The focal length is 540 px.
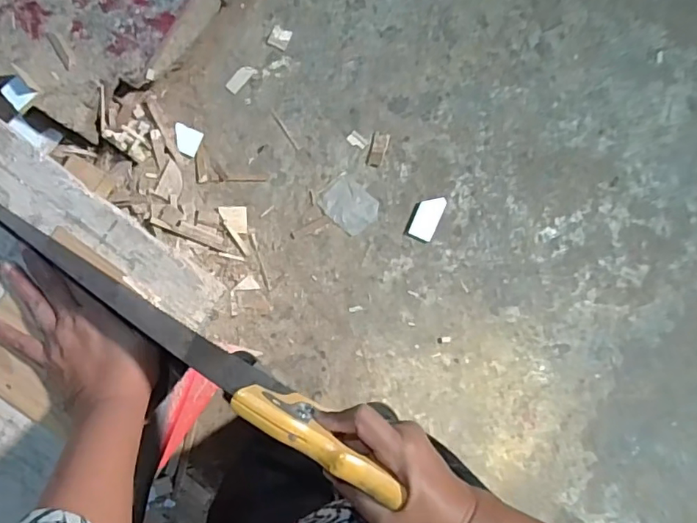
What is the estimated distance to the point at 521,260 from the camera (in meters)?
1.23

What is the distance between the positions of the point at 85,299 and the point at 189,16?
0.81m

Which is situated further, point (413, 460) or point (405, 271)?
point (405, 271)

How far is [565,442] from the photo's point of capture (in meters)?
1.24

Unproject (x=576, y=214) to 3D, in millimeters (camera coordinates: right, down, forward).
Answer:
(493, -95, 1249)

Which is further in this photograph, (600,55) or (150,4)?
(600,55)

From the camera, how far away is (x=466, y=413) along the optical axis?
1.21 meters

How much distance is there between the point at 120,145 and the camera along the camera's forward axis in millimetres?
1055

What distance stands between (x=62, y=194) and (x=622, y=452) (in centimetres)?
128.2

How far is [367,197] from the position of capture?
3.924ft

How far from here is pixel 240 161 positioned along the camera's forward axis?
1165 mm

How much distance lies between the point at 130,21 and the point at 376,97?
0.51 m

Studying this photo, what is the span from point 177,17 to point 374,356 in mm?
789

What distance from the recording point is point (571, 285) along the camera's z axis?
1243mm

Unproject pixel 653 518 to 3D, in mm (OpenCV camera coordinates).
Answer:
(684, 585, 1239)

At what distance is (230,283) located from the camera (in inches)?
45.36

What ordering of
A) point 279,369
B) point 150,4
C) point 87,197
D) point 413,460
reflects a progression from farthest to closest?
1. point 279,369
2. point 150,4
3. point 87,197
4. point 413,460

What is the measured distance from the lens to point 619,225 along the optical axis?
1252 millimetres

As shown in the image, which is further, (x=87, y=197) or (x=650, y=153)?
(x=650, y=153)

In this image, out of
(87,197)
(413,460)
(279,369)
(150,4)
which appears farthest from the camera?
(279,369)

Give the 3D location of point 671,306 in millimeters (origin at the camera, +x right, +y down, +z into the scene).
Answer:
(707, 107, 1261)

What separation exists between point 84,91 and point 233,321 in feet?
1.77

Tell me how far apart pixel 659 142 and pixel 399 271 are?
0.63 meters
